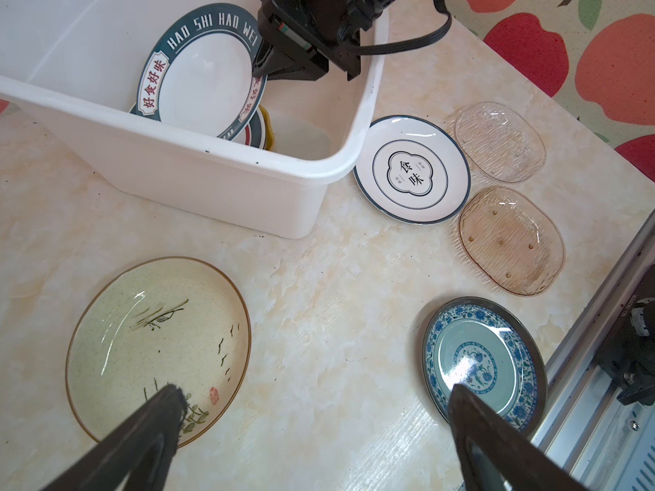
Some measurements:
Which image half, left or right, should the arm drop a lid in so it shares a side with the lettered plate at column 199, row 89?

left

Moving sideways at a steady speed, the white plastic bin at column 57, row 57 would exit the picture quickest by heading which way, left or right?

left

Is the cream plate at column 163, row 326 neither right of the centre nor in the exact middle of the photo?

yes

